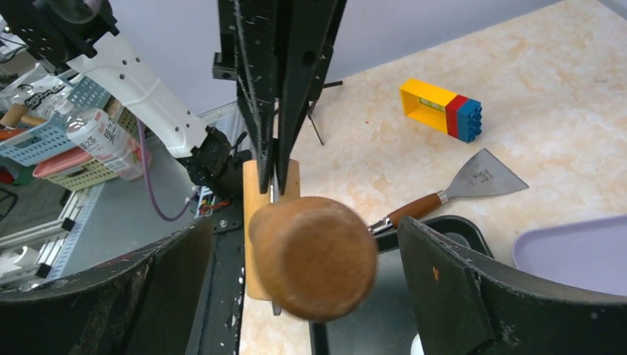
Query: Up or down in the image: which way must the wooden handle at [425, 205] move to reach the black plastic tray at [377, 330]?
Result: Down
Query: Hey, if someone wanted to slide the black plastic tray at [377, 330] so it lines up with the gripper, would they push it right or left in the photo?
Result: Left
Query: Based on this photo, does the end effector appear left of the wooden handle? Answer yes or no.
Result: Yes
